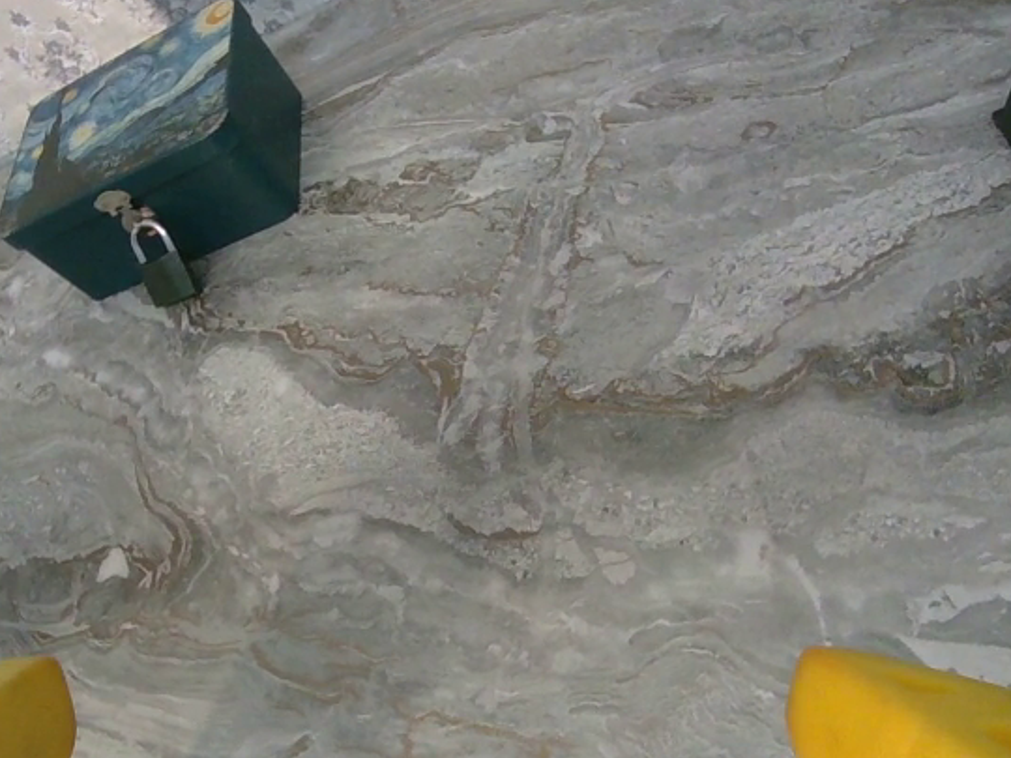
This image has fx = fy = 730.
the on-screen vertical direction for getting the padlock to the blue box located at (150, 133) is up
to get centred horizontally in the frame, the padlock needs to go right.
